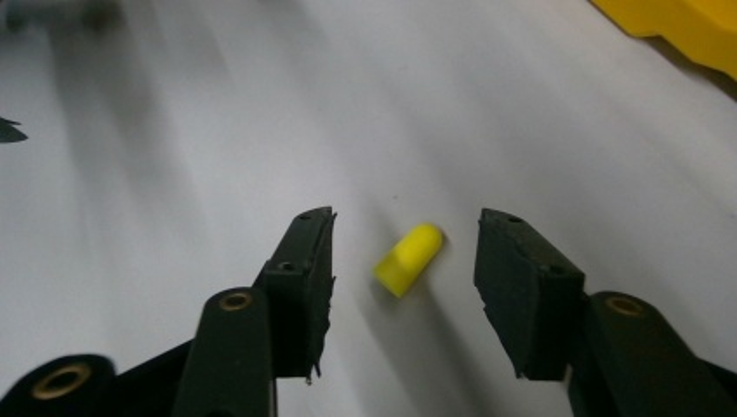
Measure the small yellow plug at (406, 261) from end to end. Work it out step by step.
True size ≈ 2.6 cm
Edge pixels: (385, 285), (437, 227)
Size in the image = √((437 − 385)² + (285 − 227)²) = 78 px
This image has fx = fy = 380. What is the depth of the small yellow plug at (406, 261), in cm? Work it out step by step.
Depth = focal length × true size / size in the image = 380 × 2.6 / 78 = 12.7 cm
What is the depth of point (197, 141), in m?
0.162
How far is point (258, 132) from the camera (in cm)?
15.9
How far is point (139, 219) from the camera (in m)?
0.152
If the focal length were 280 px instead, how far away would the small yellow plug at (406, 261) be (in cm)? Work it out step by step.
Depth = focal length × true size / size in the image = 280 × 2.6 / 78 = 9.3 cm
